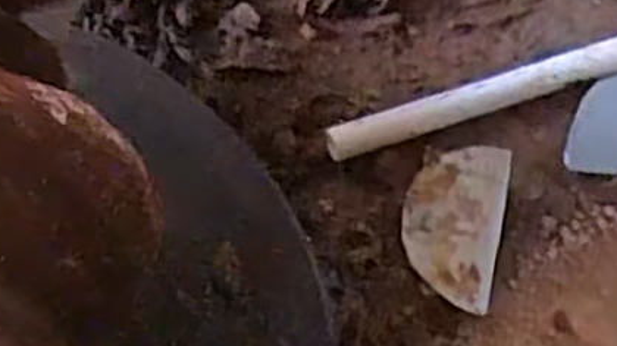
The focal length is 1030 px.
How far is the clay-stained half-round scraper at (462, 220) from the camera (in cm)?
49.4
